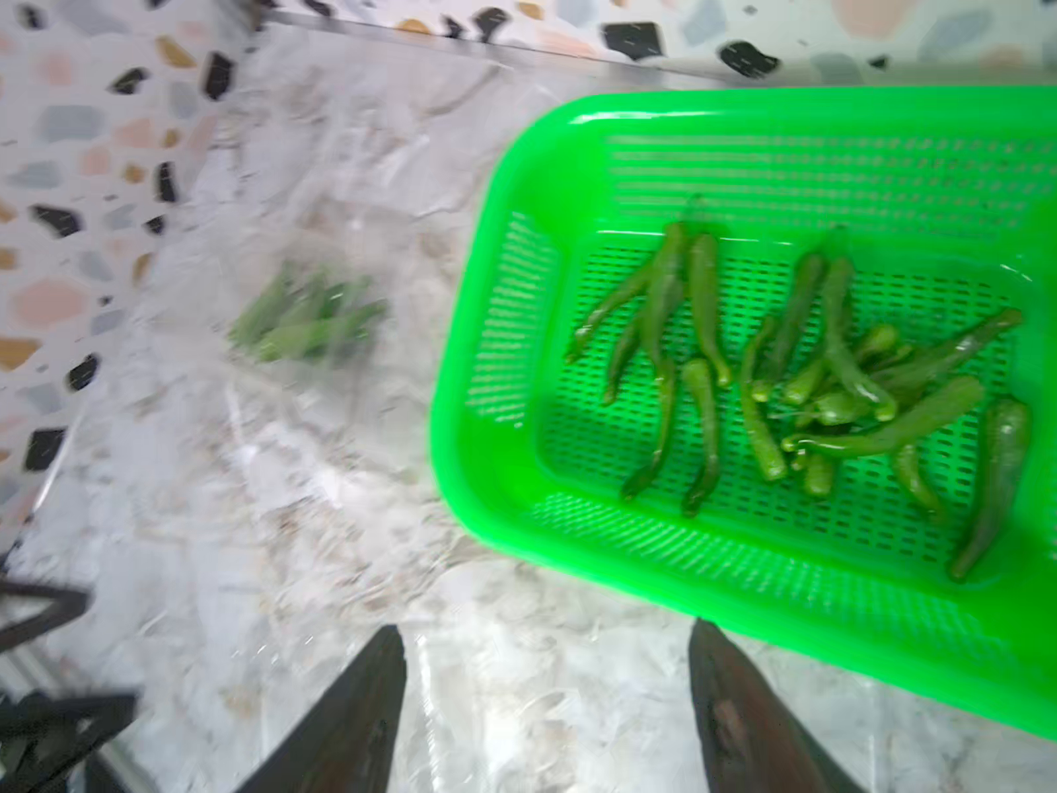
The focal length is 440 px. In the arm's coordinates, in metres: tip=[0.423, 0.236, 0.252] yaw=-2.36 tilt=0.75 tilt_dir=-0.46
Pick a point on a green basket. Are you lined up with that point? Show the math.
Green basket: at (1003, 196)
Going straight down, the gripper lands at: (629, 569)
Gap right in the picture ≈ 0.208 m
Gap up in the picture ≈ 0.187 m
Picture right, in the arm's axes = (cos(yaw), sin(yaw)) = (cos(-2.36), sin(-2.36)) = (-0.710, -0.704)
Picture up, in the arm's axes = (-sin(yaw), cos(yaw)) = (0.704, -0.710)
Move = gap right × picture right + gap up × picture up = 0.208 × (-0.710, -0.704) + 0.187 × (0.704, -0.710) = (-0.016, -0.279) m
Target = tip + move = (0.423, 0.236) + (-0.016, -0.279) = (0.407, -0.043) m
Distance to move = √((-0.016)² + (-0.279)²) = 0.279 m
Lined up (within 0.02 m)? 0.279 ≥ 0.02, so no
